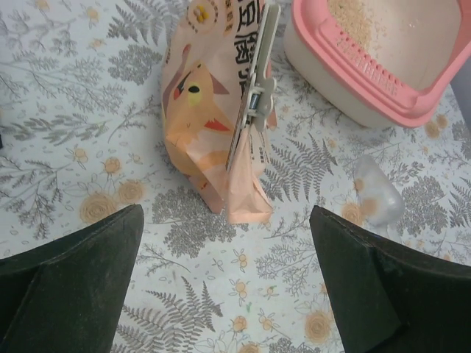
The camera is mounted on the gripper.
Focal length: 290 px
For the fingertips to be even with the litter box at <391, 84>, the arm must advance 29.1 centimeters.
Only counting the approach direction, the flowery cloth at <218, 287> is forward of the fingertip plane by 4.5 centimeters.
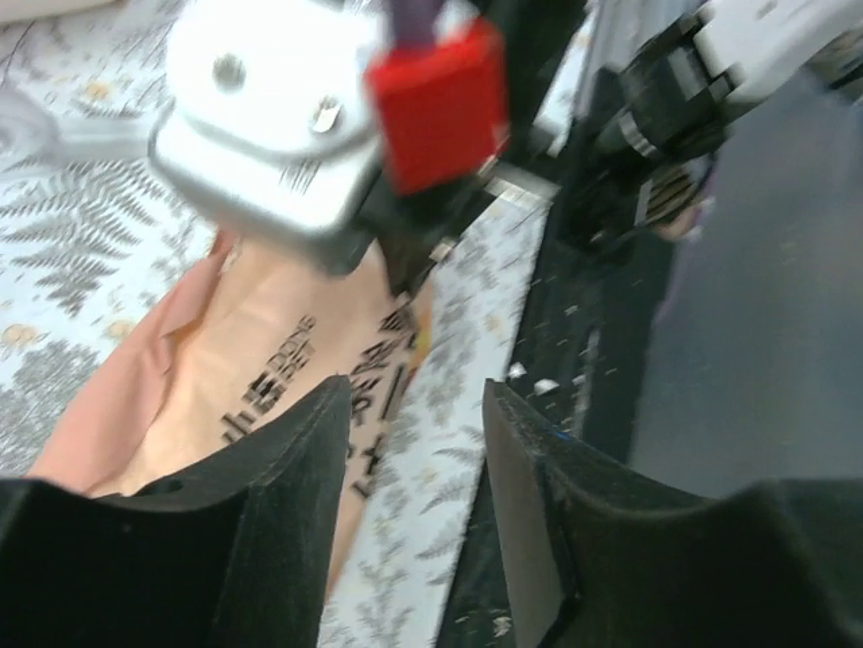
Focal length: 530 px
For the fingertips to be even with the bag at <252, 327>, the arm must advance 7.4 centimeters.
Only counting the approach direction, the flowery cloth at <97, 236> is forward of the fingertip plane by 19.4 centimeters.
